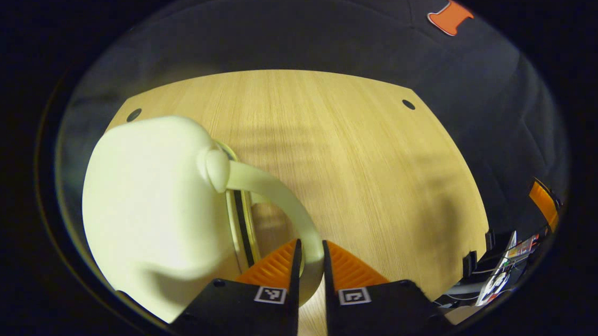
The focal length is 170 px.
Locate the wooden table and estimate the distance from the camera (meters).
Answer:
(355,168), 0.316 meters

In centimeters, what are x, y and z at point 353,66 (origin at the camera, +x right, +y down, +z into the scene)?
(16.9, -38.1, 44.3)

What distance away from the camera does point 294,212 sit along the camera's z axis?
13.0cm

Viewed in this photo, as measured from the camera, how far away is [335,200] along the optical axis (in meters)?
0.28

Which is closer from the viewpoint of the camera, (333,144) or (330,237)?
(330,237)

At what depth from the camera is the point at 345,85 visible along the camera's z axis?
465 millimetres

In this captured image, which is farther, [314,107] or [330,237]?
[314,107]

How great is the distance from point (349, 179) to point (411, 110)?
0.43 metres

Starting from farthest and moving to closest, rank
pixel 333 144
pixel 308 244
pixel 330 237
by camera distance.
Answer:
pixel 333 144 > pixel 330 237 > pixel 308 244

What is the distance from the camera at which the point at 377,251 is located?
23.6 centimetres

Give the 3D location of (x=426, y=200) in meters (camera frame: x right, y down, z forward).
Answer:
(0.284, 0.083, 0.297)

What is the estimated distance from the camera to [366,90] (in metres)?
0.47

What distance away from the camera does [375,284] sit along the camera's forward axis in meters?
0.07

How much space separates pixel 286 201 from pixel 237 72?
517mm

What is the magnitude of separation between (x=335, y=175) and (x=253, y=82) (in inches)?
14.72

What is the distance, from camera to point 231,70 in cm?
40.5

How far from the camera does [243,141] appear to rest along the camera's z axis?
31.6 centimetres

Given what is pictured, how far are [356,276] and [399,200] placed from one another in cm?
26.6

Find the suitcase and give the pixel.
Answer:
(153, 210)
